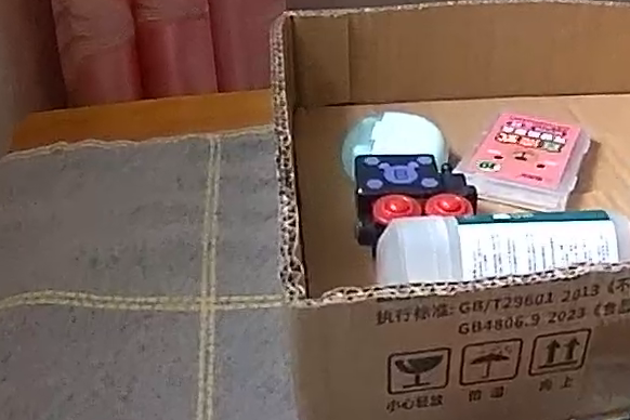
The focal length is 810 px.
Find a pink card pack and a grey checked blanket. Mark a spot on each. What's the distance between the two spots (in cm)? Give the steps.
Pink card pack: pixel (528, 160), depth: about 38.5 cm
Grey checked blanket: pixel (122, 279), depth: about 36.0 cm
Difference across the image: about 20.0 cm
Depth difference = 38.5 - 36.0 = 2.5 cm
Distance = sqrt(difference across the image^2 + depth difference^2) = sqrt(20.0^2 + 2.5^2) = 20.2 cm
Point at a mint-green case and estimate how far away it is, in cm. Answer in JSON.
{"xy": [388, 139], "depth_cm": 38.8}
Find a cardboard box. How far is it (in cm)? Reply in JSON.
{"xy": [555, 377], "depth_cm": 26.9}
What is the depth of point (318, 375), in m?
0.25
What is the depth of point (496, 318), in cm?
24.8
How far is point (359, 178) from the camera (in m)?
0.34
